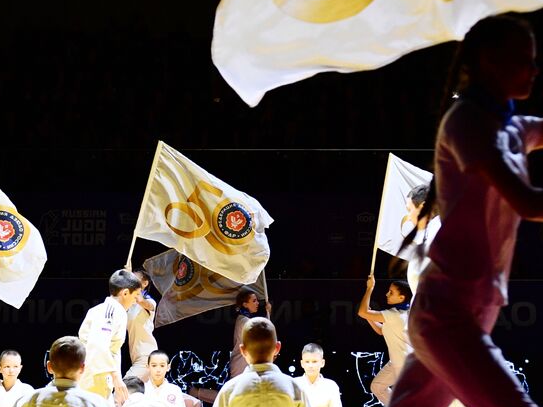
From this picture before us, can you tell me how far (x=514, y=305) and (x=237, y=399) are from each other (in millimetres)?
8284

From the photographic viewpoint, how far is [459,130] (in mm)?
3735

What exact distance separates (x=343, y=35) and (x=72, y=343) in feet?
9.86

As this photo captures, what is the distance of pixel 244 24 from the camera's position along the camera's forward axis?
5083 millimetres

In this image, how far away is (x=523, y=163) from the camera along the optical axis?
12.5 feet

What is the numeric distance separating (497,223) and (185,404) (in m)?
7.46

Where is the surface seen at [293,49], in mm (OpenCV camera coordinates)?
(93, -647, 4947)

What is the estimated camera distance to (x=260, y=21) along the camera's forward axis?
5046mm

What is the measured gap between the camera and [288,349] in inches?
578

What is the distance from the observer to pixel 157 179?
12.0m

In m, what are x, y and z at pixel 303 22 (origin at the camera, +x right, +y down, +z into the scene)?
(0.13, -0.76, 4.95)

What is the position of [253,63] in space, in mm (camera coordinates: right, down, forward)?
(-76, -599, 5042)

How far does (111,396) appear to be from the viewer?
10.9 meters

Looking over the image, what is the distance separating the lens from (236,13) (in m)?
5.11

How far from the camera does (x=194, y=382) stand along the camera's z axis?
1469cm
